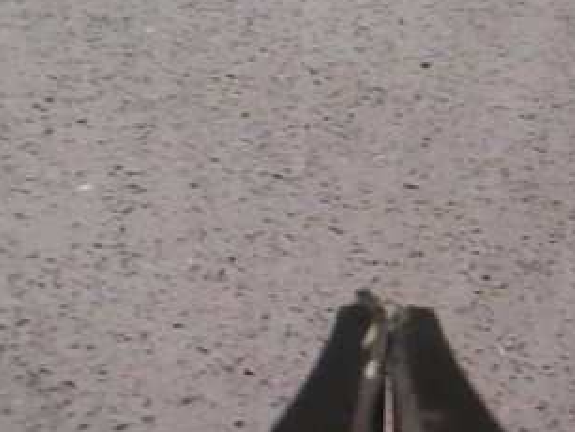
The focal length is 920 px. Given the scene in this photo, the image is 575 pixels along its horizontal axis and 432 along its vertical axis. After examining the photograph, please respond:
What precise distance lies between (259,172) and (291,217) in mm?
21

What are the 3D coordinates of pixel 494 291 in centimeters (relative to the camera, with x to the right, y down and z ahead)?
(6.2, 2.3, 27.3)

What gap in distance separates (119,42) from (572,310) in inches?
7.15

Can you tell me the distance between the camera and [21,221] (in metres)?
0.280

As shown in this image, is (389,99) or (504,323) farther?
(389,99)

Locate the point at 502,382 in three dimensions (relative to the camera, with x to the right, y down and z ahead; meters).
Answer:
(0.059, 0.045, 0.254)

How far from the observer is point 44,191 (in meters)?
0.288

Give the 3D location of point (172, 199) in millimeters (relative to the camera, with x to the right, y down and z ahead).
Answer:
(-35, -5, 289)

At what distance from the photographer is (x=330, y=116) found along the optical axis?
0.318 meters

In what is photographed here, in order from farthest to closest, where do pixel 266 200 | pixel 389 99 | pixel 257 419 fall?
pixel 389 99 → pixel 266 200 → pixel 257 419

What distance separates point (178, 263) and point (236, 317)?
0.025 m

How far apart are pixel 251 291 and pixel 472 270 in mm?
67

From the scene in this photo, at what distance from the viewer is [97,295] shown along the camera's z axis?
26.5 centimetres

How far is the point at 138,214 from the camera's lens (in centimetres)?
28.4

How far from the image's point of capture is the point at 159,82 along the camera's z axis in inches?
12.71

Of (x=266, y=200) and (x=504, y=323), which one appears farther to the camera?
(x=266, y=200)

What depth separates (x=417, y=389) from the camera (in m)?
0.091

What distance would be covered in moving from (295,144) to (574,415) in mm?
123

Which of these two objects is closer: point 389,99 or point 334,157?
point 334,157

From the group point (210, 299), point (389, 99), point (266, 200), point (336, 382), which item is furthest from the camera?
point (389, 99)

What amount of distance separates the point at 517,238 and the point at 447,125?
0.053 m

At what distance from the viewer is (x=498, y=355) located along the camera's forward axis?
260 millimetres

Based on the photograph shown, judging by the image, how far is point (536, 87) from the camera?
33.5cm
